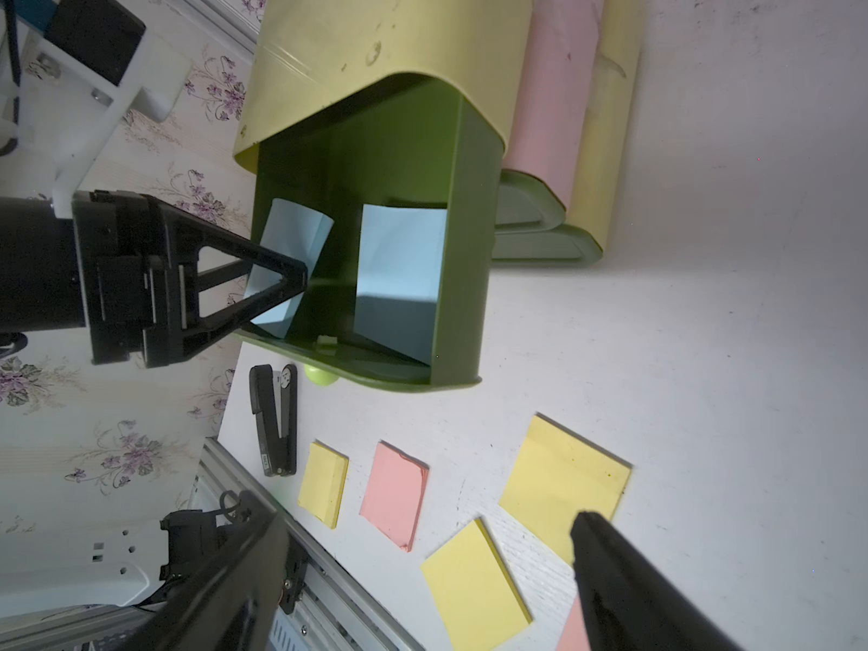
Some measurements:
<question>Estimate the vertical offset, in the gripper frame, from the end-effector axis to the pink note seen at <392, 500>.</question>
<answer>down: 23.5 cm</answer>
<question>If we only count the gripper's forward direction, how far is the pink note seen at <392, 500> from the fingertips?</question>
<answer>20.1 cm</answer>
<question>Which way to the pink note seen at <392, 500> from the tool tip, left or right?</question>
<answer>left</answer>
